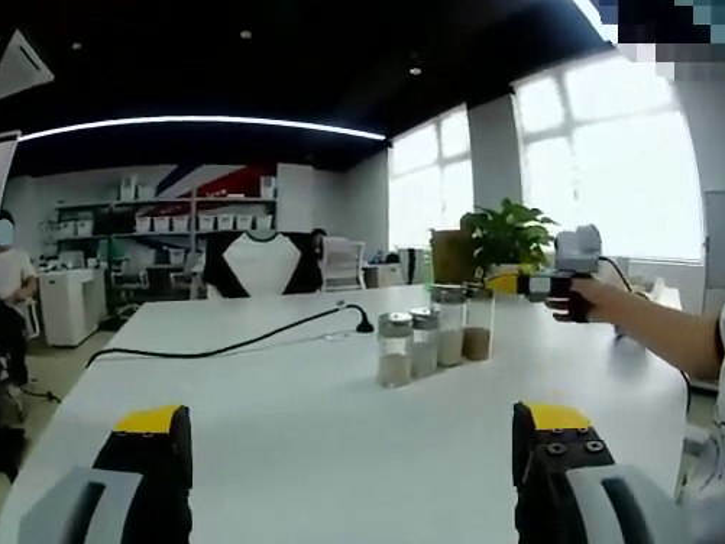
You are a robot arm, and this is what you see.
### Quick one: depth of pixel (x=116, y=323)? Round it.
Roughly 295 centimeters from the viewpoint.

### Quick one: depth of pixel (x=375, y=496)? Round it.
Roughly 18 centimeters from the viewpoint.

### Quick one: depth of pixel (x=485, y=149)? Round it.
Roughly 292 centimeters from the viewpoint.

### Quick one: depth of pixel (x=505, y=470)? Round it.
Roughly 19 centimeters from the viewpoint.

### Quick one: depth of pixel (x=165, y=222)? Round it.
Roughly 432 centimeters from the viewpoint.

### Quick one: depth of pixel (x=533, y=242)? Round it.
Roughly 96 centimeters from the viewpoint.

